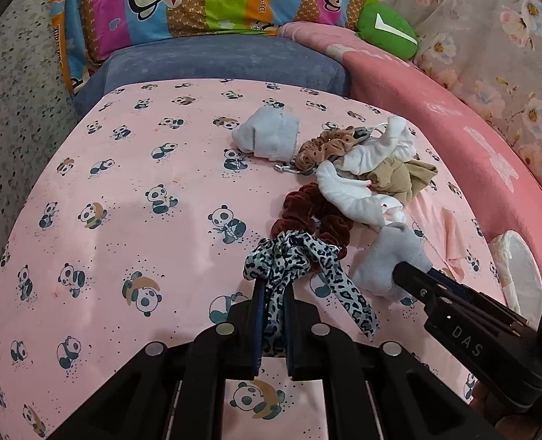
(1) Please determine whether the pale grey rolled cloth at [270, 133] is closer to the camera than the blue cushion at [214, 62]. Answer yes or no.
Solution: Yes
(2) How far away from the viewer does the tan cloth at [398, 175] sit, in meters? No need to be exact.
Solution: 0.22 meters
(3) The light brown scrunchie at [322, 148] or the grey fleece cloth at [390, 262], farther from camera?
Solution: The light brown scrunchie
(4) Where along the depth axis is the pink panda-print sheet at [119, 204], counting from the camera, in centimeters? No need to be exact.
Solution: 19 centimeters
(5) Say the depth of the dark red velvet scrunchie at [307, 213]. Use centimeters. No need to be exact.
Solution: 19 centimeters
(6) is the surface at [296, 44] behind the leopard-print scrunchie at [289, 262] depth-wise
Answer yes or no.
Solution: Yes
